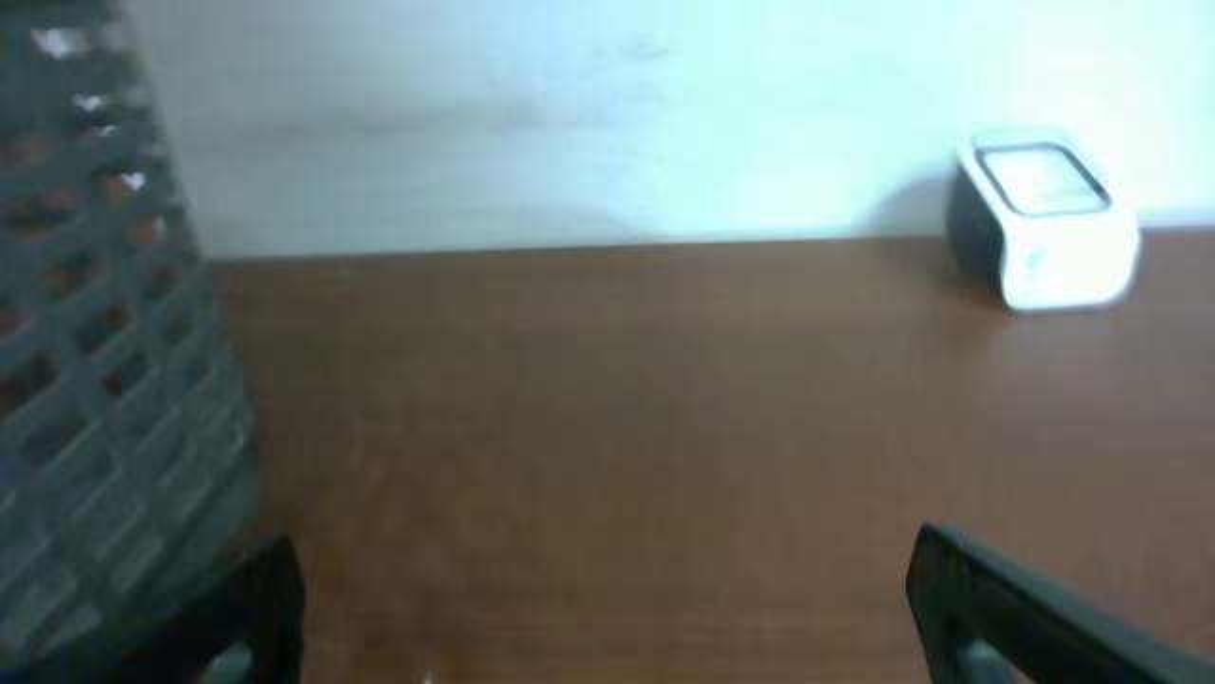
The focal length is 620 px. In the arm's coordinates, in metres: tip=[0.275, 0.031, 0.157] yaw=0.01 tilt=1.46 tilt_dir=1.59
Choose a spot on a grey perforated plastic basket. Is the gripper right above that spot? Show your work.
Grey perforated plastic basket: pixel (128, 481)
Where the gripper would land: below the image
Error right in the image ≈ -0.203 m
Error up in the image ≈ 0.116 m
Image right, in the arm's axes = (cos(yaw), sin(yaw)) = (cos(0.01), sin(0.01)) = (1.000, 0.010)
Image up, in the arm's axes = (-sin(yaw), cos(yaw)) = (-0.010, 1.000)
Move = error right · image right + error up · image up = -0.203 · (1.000, 0.010) + 0.116 · (-0.010, 1.000) = (-0.204, 0.114) m
Target = tip + move = (0.275, 0.031) + (-0.204, 0.114) = (0.071, 0.145) m
Distance to move = √((-0.204)² + 0.114²) = 0.234 m
Lined up (within 0.02 m)? 0.234 ≥ 0.02, so no
